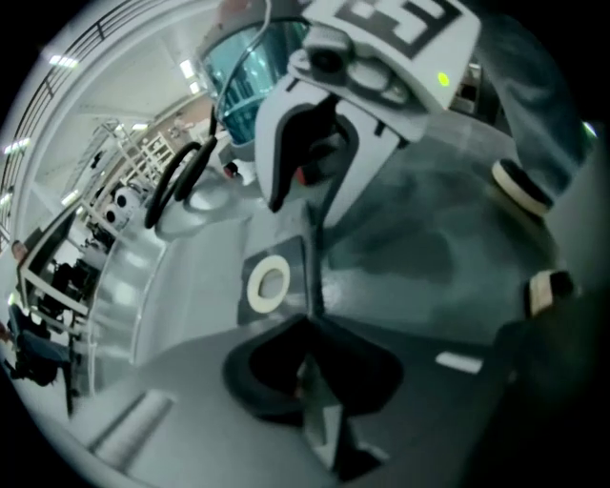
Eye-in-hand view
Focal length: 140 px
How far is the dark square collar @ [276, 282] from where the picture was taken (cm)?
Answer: I'd estimate 15.3 centimetres.
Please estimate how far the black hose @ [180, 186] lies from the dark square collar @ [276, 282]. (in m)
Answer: Roughly 0.472 metres.
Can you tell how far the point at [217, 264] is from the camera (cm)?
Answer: I'd estimate 20.6 centimetres.
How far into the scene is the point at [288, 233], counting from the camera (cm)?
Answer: 17.7 centimetres from the camera.
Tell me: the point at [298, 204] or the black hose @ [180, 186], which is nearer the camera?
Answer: The point at [298, 204] is closest.
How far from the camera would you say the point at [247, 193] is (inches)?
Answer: Maybe 12.9 inches.
